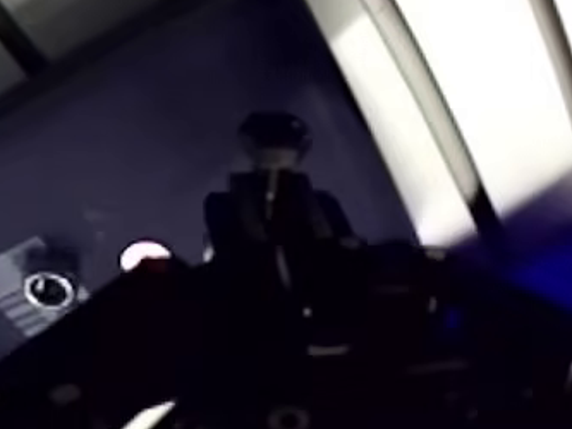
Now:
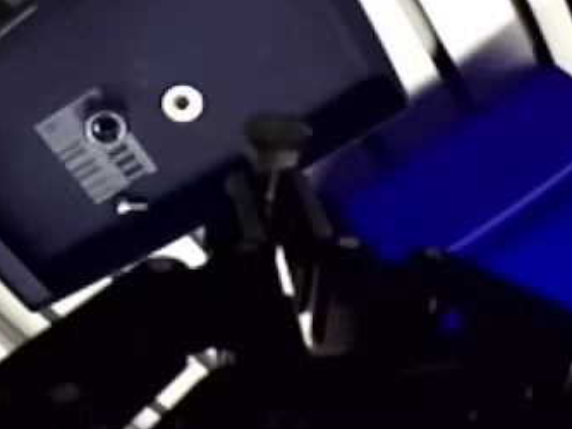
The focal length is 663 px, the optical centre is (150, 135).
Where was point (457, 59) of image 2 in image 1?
[501, 206]
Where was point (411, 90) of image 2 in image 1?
[432, 240]
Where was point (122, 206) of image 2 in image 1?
hidden
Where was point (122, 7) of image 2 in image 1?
[70, 144]
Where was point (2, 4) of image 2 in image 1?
out of view
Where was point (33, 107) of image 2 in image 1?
out of view
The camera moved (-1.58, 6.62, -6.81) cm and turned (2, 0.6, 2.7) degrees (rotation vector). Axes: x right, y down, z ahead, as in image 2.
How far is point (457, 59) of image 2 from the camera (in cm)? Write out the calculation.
Same point in image 1: (501, 206)
Lens distortion: too large to triangulate
Depth ≈ 29.2 cm
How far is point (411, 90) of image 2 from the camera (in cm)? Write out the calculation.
Same point in image 1: (432, 240)
Lens distortion: too large to triangulate
Depth ≈ 30.0 cm
